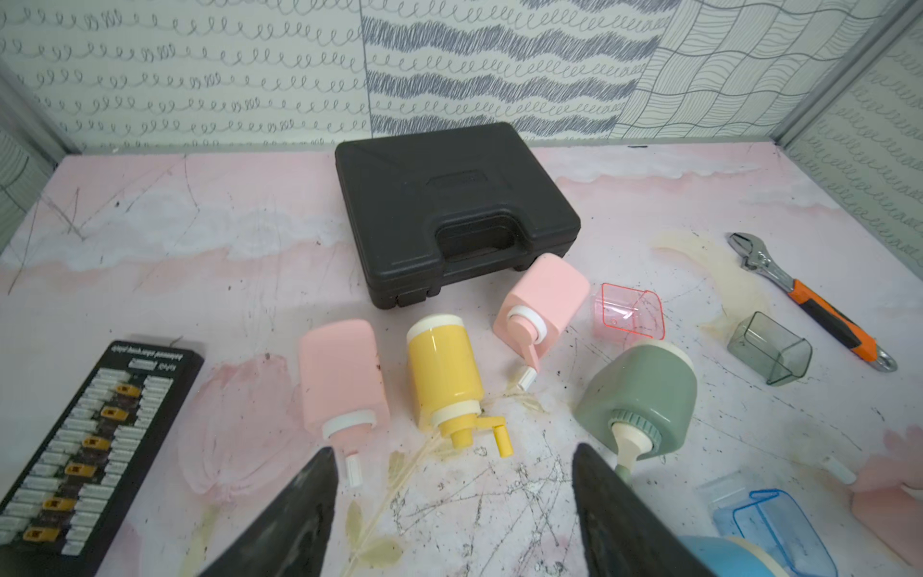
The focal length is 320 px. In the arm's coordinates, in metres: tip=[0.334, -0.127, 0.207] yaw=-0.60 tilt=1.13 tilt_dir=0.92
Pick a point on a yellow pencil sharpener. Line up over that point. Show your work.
Yellow pencil sharpener: at (440, 355)
Spot straight below the gripper: (428, 513)
Gap right in the picture ≈ 0.002 m
Gap up in the picture ≈ 0.081 m
Picture right, in the arm's axes = (cos(yaw), sin(yaw)) = (cos(-0.60), sin(-0.60)) = (0.825, -0.565)
Picture up, in the arm's axes = (-sin(yaw), cos(yaw)) = (0.565, 0.825)
Move = gap right × picture right + gap up × picture up = 0.002 × (0.825, -0.565) + 0.081 × (0.565, 0.825) = (0.047, 0.066) m
Target = tip + move = (0.334, -0.127) + (0.047, 0.066) = (0.381, -0.061) m
Distance to move = √(0.047² + 0.066²) = 0.081 m
Lined up to begin with (within 0.02 m)? 0.081 ≥ 0.02, so no
